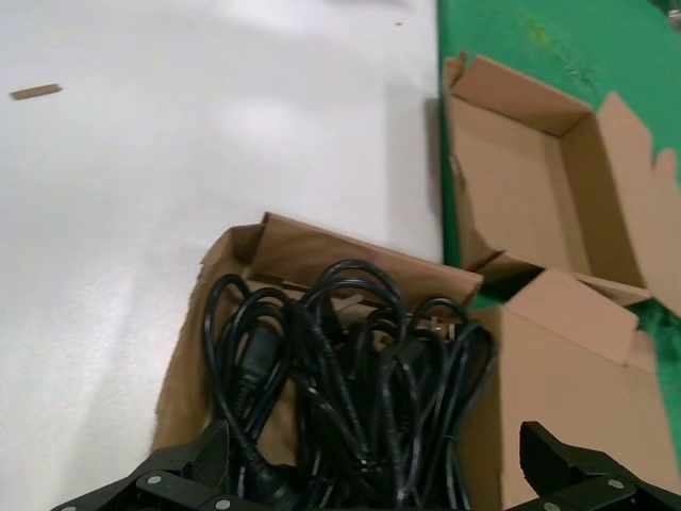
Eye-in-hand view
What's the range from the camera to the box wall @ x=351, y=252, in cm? ~29.8 cm
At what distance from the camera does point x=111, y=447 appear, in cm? ~24.6 cm
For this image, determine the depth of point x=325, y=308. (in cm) ~29.6 cm
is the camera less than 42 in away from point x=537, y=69 yes
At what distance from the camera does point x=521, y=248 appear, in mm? ~429 mm
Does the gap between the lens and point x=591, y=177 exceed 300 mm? yes
